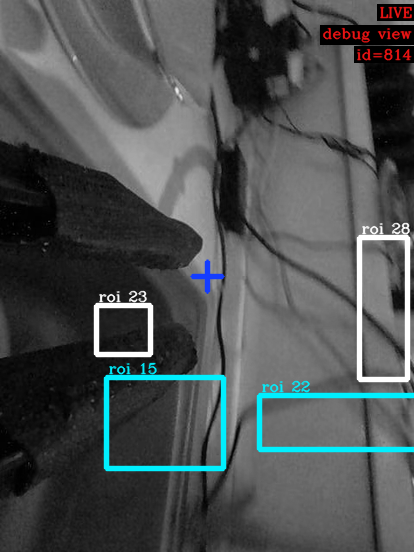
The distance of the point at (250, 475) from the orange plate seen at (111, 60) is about 44 cm.
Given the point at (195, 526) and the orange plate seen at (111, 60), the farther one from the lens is the point at (195, 526).
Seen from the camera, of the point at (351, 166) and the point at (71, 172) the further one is the point at (351, 166).
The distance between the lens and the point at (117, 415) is 7 cm.
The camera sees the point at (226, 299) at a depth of 50 cm.
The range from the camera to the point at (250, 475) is 40 cm.
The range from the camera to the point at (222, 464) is 41 cm.
